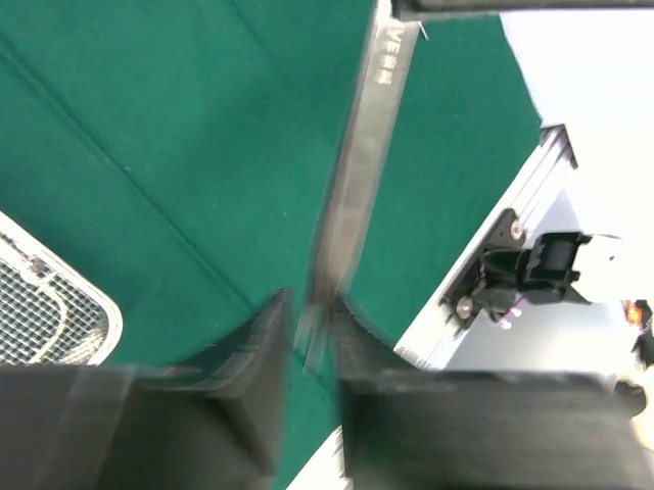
(1) For this photo, is the surface at [319, 201] or the surface at [77, 326] closer to the camera?
Solution: The surface at [77, 326].
(2) Which is nearer to us in this shot, the surface at [67, 191] or the surface at [314, 425]?
Solution: The surface at [67, 191].
(3) does the surface at [75, 349] sit further than 14 centimeters away from the lens
Yes or no?
Solution: Yes.
